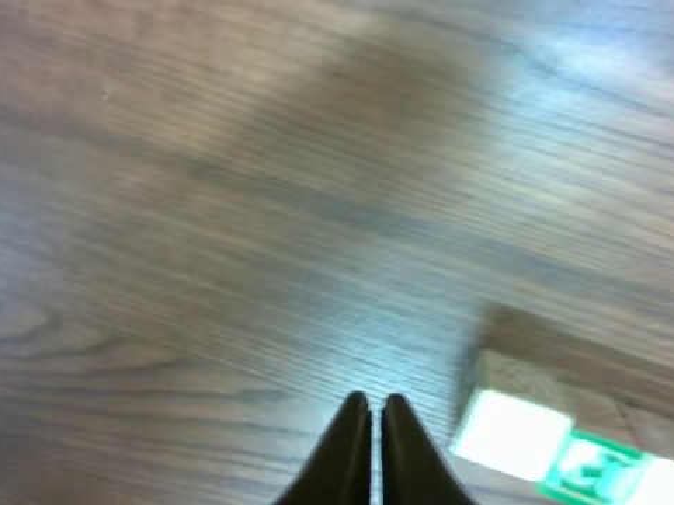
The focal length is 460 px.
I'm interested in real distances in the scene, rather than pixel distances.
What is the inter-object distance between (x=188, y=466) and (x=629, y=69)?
250 mm

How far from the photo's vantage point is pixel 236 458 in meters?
0.220

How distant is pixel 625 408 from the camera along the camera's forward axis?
164 mm

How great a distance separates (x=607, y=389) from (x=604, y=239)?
6.1 centimetres

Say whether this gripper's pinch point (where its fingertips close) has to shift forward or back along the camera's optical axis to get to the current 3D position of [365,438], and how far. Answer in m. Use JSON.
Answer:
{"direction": "back", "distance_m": 0.019}

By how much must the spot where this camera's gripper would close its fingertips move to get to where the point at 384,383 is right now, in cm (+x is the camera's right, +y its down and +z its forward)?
(1.2, 2.0, 9.5)

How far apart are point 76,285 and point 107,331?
0.024 metres

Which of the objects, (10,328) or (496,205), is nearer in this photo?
(496,205)

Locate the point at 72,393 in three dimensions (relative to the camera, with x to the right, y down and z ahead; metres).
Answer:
(-0.128, 0.069, 0.231)

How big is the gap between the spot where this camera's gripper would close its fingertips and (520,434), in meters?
0.081

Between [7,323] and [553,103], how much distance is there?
0.835 ft

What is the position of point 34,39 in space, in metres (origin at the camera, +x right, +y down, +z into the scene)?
(-0.113, -0.080, 0.179)

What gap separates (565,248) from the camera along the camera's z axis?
0.512ft

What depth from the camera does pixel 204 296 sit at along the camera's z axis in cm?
19.7

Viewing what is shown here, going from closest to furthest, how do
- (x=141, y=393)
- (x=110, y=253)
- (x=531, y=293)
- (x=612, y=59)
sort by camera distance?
(x=612, y=59) < (x=531, y=293) < (x=110, y=253) < (x=141, y=393)

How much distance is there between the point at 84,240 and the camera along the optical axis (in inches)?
7.94

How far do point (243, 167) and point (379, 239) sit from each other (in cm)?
5.8

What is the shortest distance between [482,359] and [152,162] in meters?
0.148

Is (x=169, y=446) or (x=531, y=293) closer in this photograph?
(x=531, y=293)

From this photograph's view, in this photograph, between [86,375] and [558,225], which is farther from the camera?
[86,375]

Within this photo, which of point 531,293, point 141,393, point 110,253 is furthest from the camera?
point 141,393

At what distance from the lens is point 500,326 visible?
0.170 metres

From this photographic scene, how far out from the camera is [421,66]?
14.9 centimetres

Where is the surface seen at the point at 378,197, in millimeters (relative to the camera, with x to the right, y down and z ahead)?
(16, -20, 166)

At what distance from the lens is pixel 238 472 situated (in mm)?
223

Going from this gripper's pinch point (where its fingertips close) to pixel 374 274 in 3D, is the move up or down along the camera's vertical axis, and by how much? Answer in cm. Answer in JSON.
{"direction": "up", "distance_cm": 2.6}

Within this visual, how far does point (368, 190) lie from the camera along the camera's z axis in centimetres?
16.6
